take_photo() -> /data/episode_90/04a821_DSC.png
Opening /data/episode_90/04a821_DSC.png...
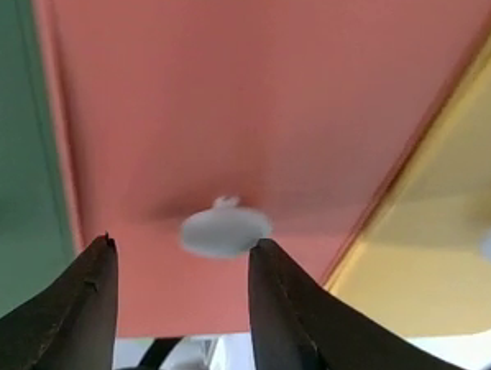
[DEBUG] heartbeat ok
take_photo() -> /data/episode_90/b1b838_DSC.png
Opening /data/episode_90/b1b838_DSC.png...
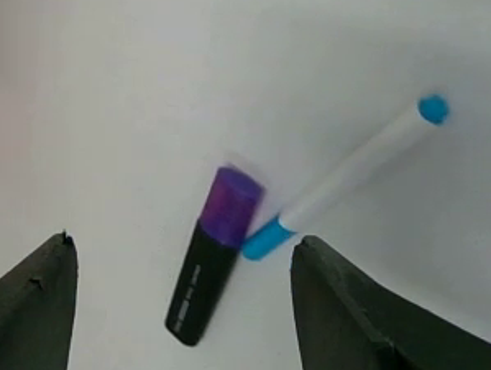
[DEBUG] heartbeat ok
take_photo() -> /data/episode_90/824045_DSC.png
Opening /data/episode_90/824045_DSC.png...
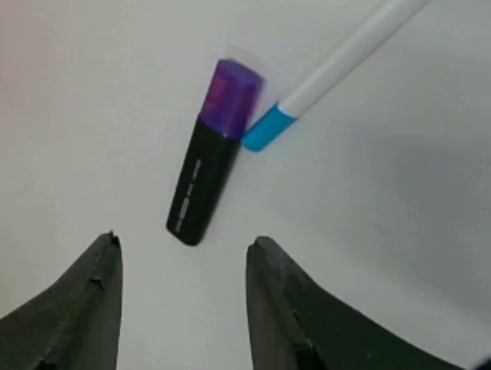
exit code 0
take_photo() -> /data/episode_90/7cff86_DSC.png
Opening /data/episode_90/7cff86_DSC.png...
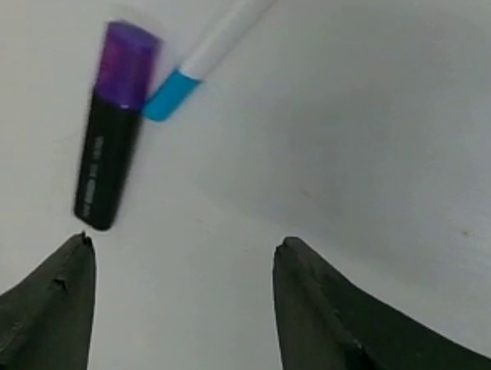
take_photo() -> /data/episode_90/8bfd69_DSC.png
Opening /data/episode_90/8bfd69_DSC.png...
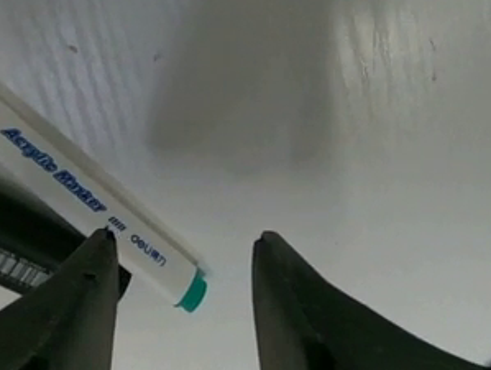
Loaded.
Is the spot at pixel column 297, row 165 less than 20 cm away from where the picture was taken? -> yes
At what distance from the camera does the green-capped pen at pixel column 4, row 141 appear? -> 15.8 cm
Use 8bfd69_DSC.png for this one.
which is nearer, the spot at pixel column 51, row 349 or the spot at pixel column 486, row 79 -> the spot at pixel column 51, row 349
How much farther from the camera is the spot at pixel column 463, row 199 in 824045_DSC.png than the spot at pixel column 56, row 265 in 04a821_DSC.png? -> 10.5 cm
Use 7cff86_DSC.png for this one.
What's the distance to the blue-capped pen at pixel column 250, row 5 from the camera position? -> 25.4 cm
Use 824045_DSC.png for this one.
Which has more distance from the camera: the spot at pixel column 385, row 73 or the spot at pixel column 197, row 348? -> the spot at pixel column 197, row 348
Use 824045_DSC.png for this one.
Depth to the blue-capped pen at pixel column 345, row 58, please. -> 29.0 cm
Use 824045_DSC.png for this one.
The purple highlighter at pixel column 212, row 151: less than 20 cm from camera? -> no
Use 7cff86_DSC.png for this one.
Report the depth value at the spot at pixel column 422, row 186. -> 24.9 cm
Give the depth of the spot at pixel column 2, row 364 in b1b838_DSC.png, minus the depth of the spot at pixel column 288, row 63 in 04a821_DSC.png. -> -2.1 cm
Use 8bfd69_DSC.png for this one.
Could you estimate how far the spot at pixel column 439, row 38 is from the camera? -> 14.6 cm
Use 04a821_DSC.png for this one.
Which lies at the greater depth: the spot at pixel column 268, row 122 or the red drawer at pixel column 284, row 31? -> the spot at pixel column 268, row 122
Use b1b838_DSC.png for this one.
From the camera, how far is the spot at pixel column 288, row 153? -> 30.8 cm
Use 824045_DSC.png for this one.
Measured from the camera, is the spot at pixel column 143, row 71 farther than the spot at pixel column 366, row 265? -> yes
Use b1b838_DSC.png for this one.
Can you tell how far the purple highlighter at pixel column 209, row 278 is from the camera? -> 33.6 cm
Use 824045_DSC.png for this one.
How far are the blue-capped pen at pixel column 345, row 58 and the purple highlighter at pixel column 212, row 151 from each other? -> 8.5 cm
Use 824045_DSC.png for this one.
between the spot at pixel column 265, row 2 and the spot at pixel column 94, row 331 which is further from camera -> the spot at pixel column 265, row 2
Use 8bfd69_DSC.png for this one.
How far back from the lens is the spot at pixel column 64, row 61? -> 15.0 cm
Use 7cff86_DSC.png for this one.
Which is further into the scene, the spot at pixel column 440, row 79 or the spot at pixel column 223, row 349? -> the spot at pixel column 223, row 349
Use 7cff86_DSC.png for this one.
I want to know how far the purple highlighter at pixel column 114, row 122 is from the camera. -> 29.1 cm
